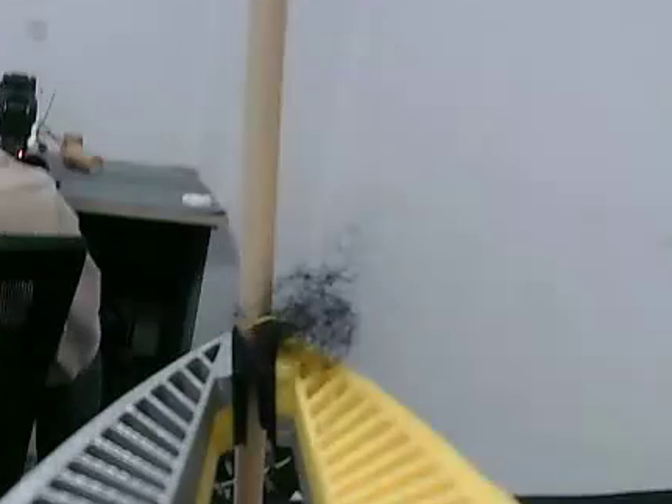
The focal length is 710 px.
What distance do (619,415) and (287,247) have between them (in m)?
1.173

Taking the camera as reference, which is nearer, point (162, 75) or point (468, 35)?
point (468, 35)

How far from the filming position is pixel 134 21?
1854 millimetres

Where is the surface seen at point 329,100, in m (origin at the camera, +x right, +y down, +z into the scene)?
(-0.017, -0.414, 1.920)

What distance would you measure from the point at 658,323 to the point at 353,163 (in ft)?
3.024

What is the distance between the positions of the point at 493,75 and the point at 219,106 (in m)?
0.928

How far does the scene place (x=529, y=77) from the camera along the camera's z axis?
3.855ft

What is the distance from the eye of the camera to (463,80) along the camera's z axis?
1.337 m

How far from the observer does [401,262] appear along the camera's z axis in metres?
1.459

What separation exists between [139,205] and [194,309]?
13.80 inches

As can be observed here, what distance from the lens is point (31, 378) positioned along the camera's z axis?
59.8 cm

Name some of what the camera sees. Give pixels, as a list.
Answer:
- held chopstick [265,139]

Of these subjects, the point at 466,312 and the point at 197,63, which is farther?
the point at 197,63

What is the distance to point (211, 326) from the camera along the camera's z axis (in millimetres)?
1979

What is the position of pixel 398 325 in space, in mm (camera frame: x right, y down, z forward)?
(126, 148, 1451)

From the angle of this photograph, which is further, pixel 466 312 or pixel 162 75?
pixel 162 75

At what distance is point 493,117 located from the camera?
1.244 meters

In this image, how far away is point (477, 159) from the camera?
1274 millimetres
